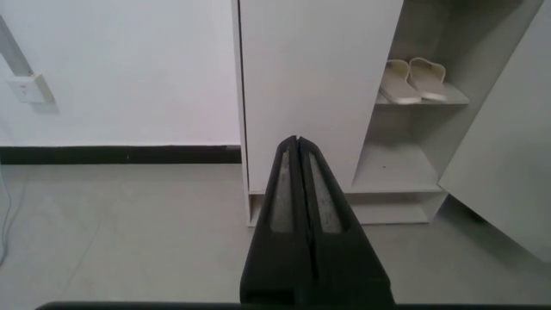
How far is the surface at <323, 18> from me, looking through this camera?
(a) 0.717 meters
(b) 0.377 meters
b
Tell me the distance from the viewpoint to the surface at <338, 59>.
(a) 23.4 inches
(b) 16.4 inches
b
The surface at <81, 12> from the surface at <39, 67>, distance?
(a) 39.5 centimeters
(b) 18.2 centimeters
b
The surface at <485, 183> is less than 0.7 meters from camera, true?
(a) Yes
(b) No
a
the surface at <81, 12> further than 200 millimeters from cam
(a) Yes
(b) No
a
